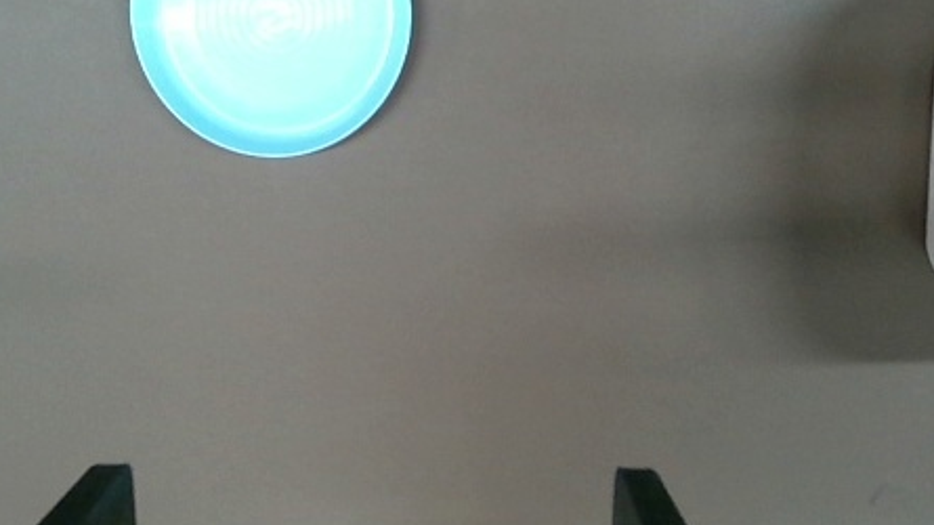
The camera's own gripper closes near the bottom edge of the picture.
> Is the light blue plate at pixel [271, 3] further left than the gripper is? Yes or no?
yes
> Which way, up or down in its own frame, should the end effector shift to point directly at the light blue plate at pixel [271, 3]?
Up.
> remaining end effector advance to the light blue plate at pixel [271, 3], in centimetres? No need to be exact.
39 centimetres forward.
